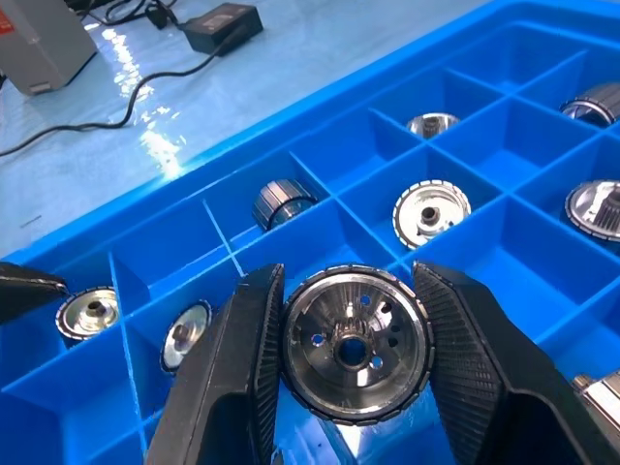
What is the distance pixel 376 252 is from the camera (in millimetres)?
175

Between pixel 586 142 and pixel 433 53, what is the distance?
95 millimetres

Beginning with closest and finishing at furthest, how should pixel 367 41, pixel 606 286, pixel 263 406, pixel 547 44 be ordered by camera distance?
pixel 263 406 < pixel 606 286 < pixel 547 44 < pixel 367 41

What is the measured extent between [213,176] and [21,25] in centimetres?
42.4

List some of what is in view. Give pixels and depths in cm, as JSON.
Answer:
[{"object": "metal rollers", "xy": [356, 346], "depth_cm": 8.4}]

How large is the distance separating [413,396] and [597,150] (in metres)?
0.161

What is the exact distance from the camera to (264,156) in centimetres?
20.5

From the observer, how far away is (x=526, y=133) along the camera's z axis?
7.92 inches

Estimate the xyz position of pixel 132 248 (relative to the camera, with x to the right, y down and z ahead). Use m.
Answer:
(-0.089, 0.009, 0.198)

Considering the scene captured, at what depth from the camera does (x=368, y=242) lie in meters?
0.177

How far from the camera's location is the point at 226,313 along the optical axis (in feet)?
0.240

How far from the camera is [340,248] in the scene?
0.202 meters

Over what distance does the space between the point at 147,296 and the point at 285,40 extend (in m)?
0.328

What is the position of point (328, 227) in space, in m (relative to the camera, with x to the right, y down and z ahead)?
(0.012, -0.002, 0.190)

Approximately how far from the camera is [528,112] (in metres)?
0.195

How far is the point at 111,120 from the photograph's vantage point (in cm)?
39.5

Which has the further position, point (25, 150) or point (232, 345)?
point (25, 150)

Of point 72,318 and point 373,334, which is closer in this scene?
point 373,334
